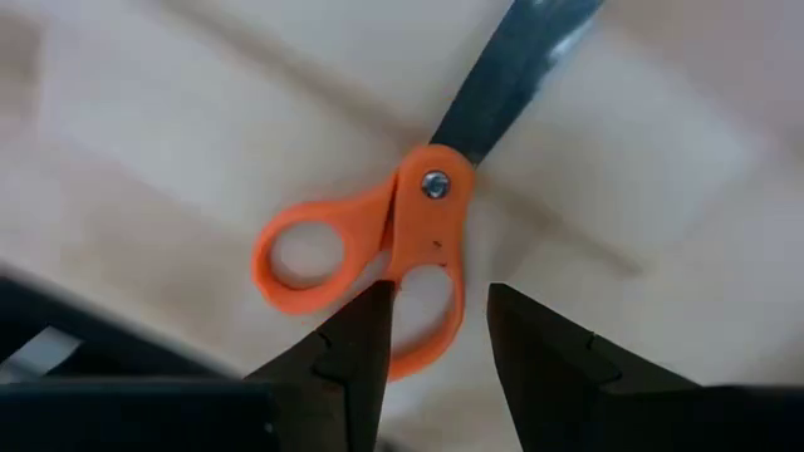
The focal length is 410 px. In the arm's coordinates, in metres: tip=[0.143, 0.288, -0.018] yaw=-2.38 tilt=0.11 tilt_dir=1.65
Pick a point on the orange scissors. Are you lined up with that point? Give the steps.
Orange scissors: at (400, 219)
Going straight down, the gripper lands at: (442, 297)
Error right in the image ≈ -0.011 m
Error up in the image ≈ 0.025 m
Image right, in the arm's axes = (cos(yaw), sin(yaw)) = (cos(-2.38), sin(-2.38)) = (-0.724, -0.690)
Image up, in the arm's axes = (-sin(yaw), cos(yaw)) = (0.690, -0.724)
Move = error right · image right + error up · image up = -0.011 · (-0.724, -0.690) + 0.025 · (0.690, -0.724) = (0.025, -0.011) m
Target = tip + move = (0.143, 0.288) + (0.025, -0.011) = (0.168, 0.277) m
Distance to move = √(0.025² + (-0.011)²) = 0.027 m
Lined up (within 0.02 m)? 0.027 ≥ 0.02, so no
